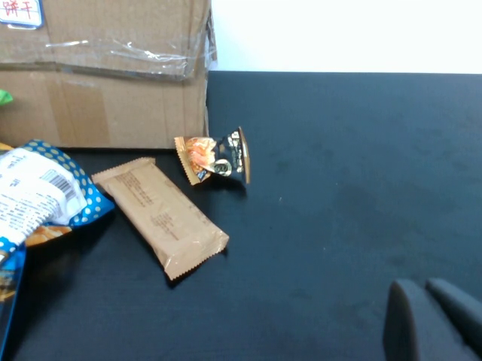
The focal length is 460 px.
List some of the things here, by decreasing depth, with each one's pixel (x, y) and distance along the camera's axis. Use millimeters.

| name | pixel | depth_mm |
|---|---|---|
| brown snack packet | [200, 157] | 465 |
| cardboard box | [126, 74] | 423 |
| brown snack packet | [181, 236] | 391 |
| blue snack bag | [45, 195] | 370 |

